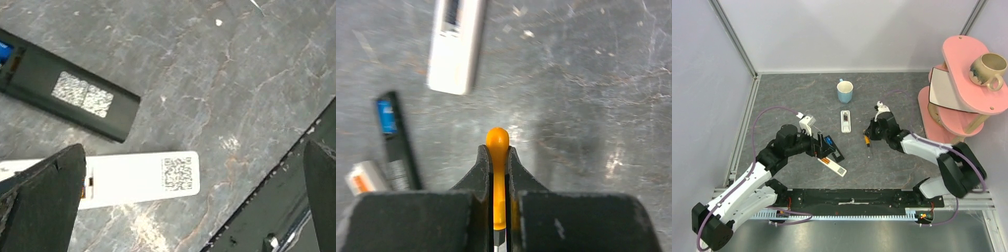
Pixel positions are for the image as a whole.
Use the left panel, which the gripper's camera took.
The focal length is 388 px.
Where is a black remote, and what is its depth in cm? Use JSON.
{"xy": [25, 76], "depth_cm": 25.4}
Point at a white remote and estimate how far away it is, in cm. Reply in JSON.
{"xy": [138, 177], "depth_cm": 28.3}
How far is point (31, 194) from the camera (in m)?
0.100
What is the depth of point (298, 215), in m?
0.395
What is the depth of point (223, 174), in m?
0.352
